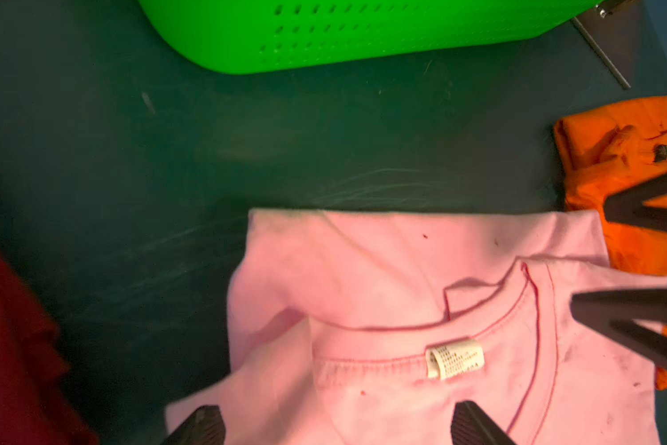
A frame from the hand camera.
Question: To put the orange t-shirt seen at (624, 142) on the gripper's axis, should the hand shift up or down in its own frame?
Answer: up

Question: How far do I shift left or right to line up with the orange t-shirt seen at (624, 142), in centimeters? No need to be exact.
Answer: right: 24 centimeters

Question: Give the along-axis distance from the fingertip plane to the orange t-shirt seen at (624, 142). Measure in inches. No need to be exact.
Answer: about 8 inches

